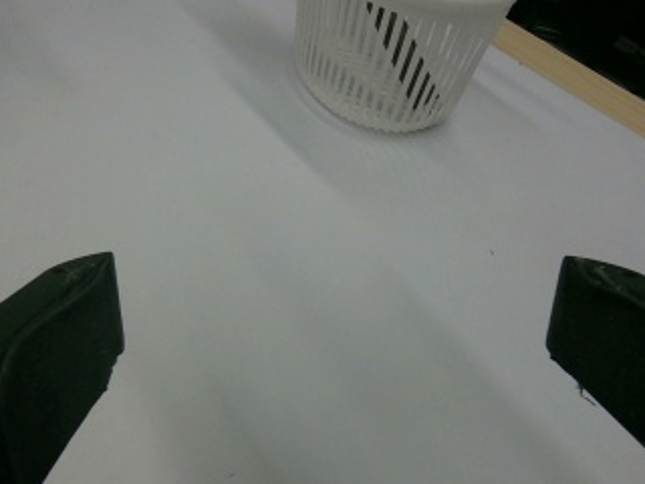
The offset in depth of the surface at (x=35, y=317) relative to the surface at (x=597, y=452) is -13.5 cm.
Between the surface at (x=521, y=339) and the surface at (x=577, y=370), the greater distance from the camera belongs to the surface at (x=521, y=339).
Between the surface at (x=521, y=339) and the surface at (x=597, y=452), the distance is 5.4 cm.
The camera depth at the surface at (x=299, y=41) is 29.9 cm.
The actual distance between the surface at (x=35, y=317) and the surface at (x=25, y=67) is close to 31.1 cm.
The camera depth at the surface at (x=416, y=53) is 24.3 cm.
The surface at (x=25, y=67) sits 28.9 cm from the camera.
